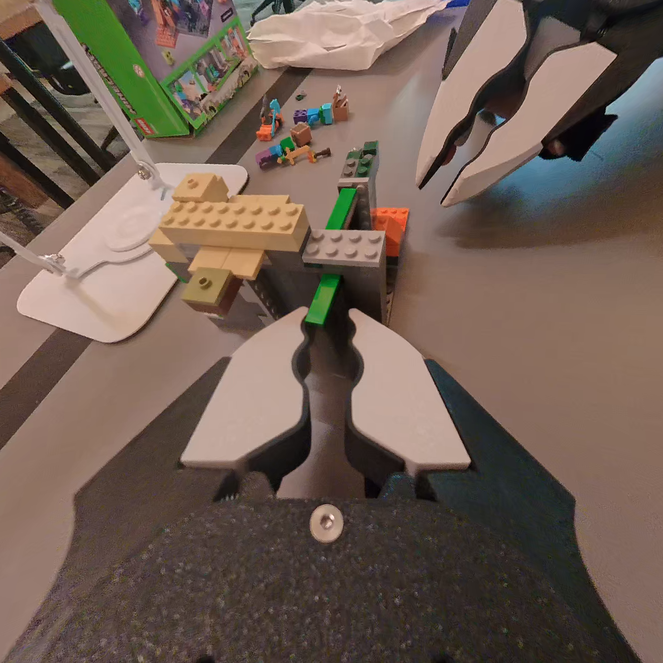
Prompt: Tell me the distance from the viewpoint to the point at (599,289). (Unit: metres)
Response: 0.171 m

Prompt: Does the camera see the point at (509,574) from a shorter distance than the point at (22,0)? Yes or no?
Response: Yes

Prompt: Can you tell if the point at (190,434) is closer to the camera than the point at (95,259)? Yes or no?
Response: Yes

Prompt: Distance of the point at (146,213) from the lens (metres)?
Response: 0.287 m

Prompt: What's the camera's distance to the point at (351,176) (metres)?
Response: 0.148 m

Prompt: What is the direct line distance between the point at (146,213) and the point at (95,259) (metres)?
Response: 0.066 m

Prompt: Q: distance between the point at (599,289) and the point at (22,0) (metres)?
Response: 0.399 m

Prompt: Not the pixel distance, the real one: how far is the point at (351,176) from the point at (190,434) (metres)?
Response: 0.142 m

